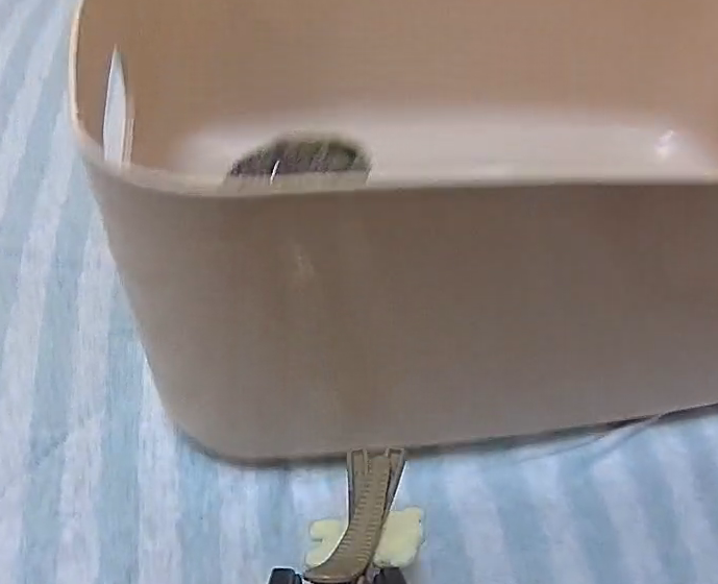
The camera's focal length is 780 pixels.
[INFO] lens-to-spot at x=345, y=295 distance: 17.0 cm
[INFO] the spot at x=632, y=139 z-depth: 38.3 cm
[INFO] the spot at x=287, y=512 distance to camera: 22.4 cm
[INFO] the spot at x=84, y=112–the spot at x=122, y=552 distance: 12.3 cm
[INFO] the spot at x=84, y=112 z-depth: 17.6 cm
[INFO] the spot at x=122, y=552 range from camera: 20.9 cm
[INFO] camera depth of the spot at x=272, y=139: 35.0 cm
